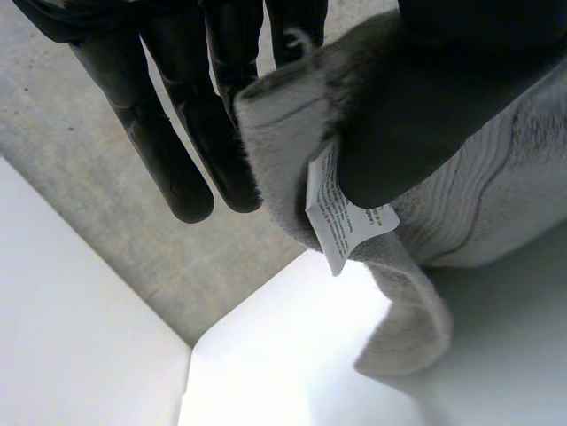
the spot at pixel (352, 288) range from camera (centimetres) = 50
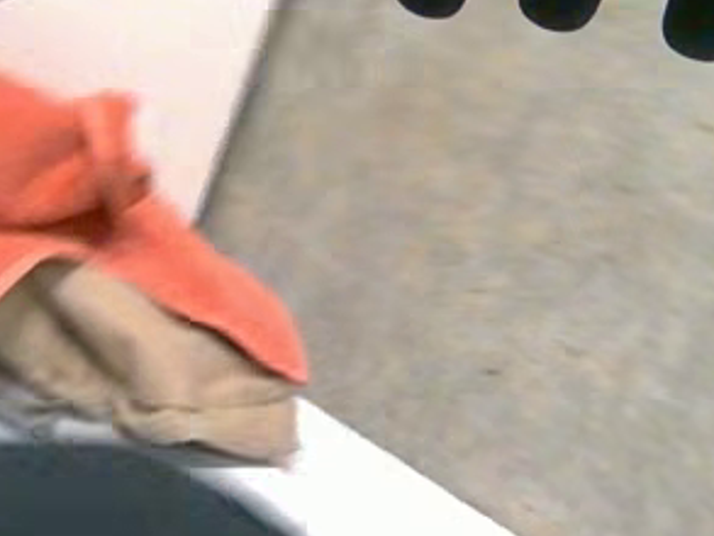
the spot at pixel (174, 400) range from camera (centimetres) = 56
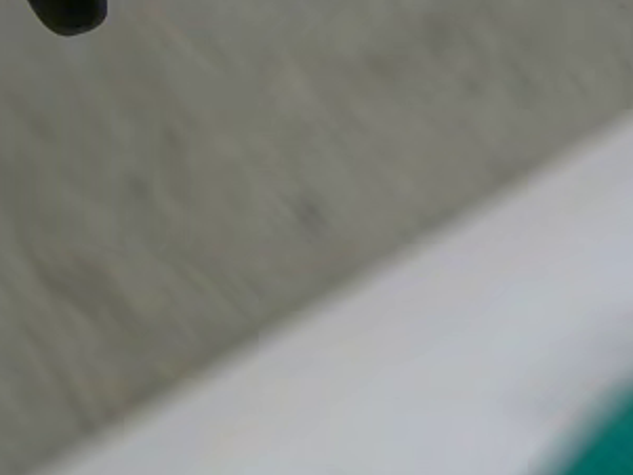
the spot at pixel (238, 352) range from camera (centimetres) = 65
